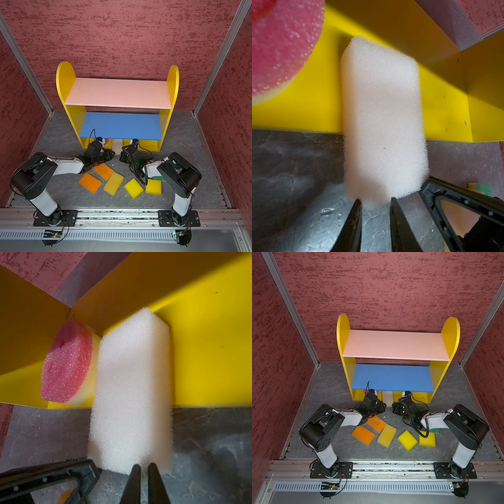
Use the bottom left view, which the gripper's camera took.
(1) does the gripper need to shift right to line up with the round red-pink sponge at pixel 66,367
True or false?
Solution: false
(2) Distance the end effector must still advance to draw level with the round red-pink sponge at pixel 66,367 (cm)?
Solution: 10.6 cm
